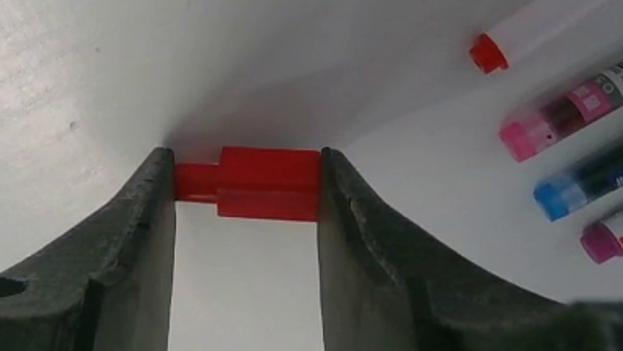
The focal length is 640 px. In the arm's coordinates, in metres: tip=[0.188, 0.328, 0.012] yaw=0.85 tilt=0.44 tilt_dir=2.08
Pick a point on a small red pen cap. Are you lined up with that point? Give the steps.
Small red pen cap: pixel (255, 183)
Where the gripper would land: (250, 158)
Offset right in the picture ≈ -0.001 m
Offset up in the picture ≈ 0.002 m
Picture right, in the arm's axes = (cos(yaw), sin(yaw)) = (cos(0.85), sin(0.85)) = (0.660, 0.751)
Picture up, in the arm's axes = (-sin(yaw), cos(yaw)) = (-0.751, 0.660)
Move = offset right × picture right + offset up × picture up = -0.001 × (0.660, 0.751) + 0.002 × (-0.751, 0.660) = (-0.002, 0.001) m
New position = tip + move = (0.188, 0.328) + (-0.002, 0.001) = (0.186, 0.329) m
Distance to move = √((-0.002)² + 0.001²) = 0.002 m
Lined up (within 0.02 m)? 0.002 < 0.02, so yes
